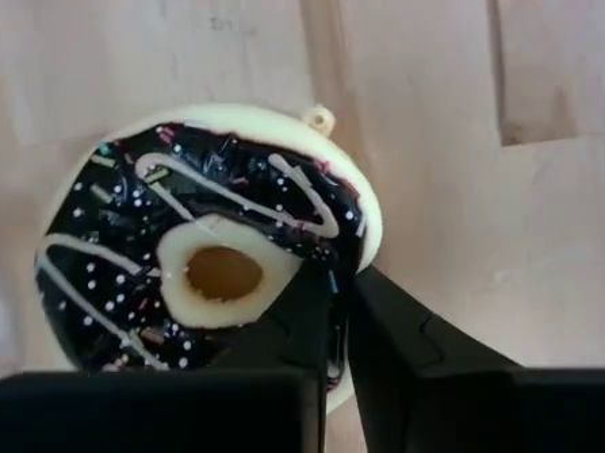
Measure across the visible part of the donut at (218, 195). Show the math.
True size ≈ 7.8 cm
Opposite edges: (45, 312), (341, 150)
Size in pixels = √((341 - 45)² + (312 - 150)²) = 337 px
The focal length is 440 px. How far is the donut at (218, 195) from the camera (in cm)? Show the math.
Depth = focal length · true size / size in pixels = 440 · 7.8 / 337 = 10.2 cm
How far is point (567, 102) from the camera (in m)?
0.104
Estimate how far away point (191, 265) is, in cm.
10.3
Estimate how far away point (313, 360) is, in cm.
6.1
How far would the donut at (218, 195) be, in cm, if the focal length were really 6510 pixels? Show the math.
Depth = focal length · true size / size in pixels = 6510 · 7.8 / 337 = 150.7 cm
